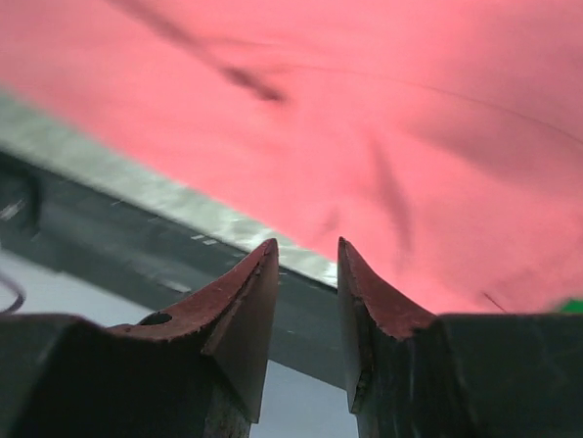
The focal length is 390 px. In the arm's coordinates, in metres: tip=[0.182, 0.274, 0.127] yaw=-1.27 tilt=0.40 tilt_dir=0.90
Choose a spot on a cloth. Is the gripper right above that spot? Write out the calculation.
Cloth: at (424, 115)
Going straight down, the gripper lands at: (355, 138)
Error right in the picture ≈ 0.040 m
Error up in the picture ≈ 0.018 m
Picture right, in the arm's axes = (cos(yaw), sin(yaw)) = (cos(-1.27), sin(-1.27)) = (0.296, -0.955)
Picture up, in the arm's axes = (-sin(yaw), cos(yaw)) = (0.955, 0.296)
Move = error right × picture right + error up × picture up = 0.040 × (0.296, -0.955) + 0.018 × (0.955, 0.296) = (0.029, -0.033) m
New position = tip + move = (0.182, 0.274) + (0.029, -0.033) = (0.211, 0.241) m
Distance to move = √(0.029² + (-0.033)²) = 0.044 m
Lined up (within 0.02 m)? 0.044 ≥ 0.02, so no
